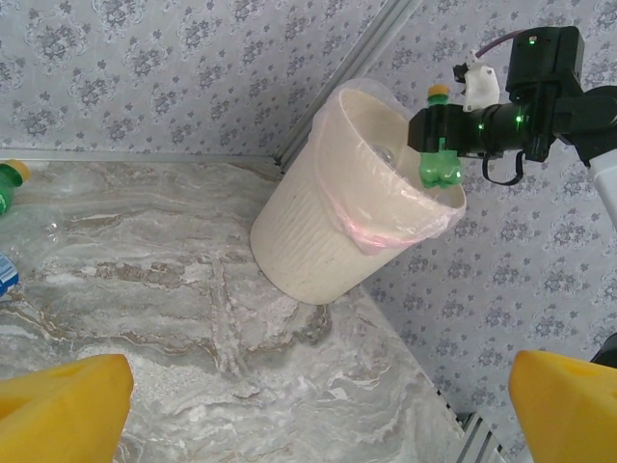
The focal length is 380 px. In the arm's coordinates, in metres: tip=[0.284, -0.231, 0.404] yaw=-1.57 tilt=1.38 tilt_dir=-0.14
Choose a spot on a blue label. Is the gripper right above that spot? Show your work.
Blue label: at (10, 277)
Spot straight below the gripper: below the picture
Gap right in the picture: about -0.149 m
Gap up in the picture: about 0.212 m
Picture right, in the arm's axes = (cos(yaw), sin(yaw)) = (cos(-1.57), sin(-1.57)) = (0.001, -1.000)
Picture up, in the arm's axes = (-sin(yaw), cos(yaw)) = (1.000, 0.001)
Move = gap right * picture right + gap up * picture up = -0.149 * (0.001, -1.000) + 0.212 * (1.000, 0.001) = (0.212, 0.149) m
Goal = tip + move = (0.284, -0.231) + (0.212, 0.149) = (0.496, -0.082) m
Distance to move = sqrt(0.212^2 + 0.149^2) = 0.259 m
Lined up (within 0.02 m)? 0.259 >= 0.02, so no
